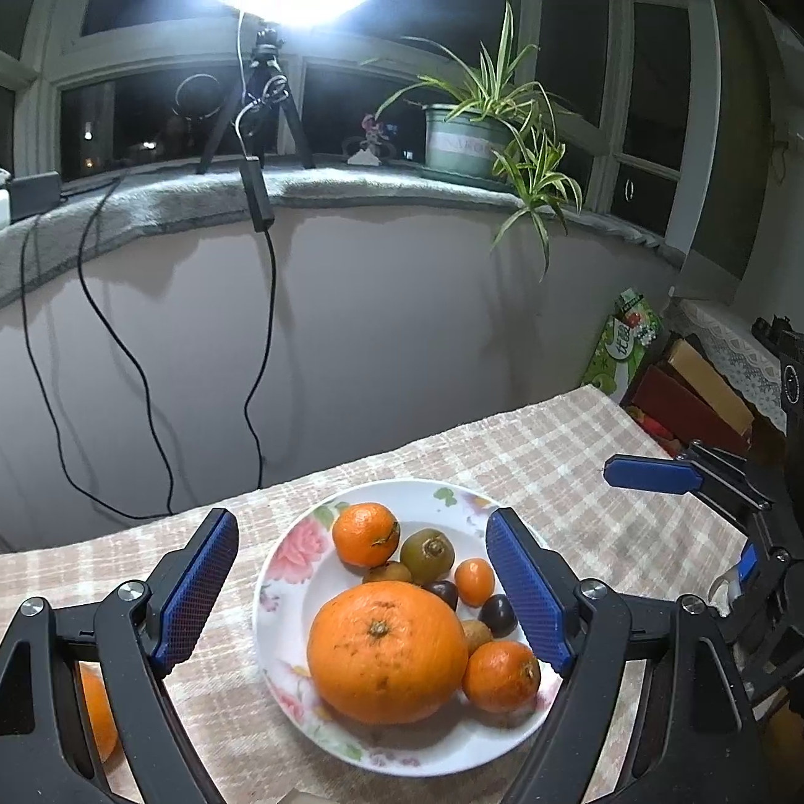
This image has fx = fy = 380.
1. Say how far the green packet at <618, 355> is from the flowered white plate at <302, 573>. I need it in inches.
32
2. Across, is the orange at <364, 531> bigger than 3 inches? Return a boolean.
false
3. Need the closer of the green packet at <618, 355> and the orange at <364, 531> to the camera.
orange
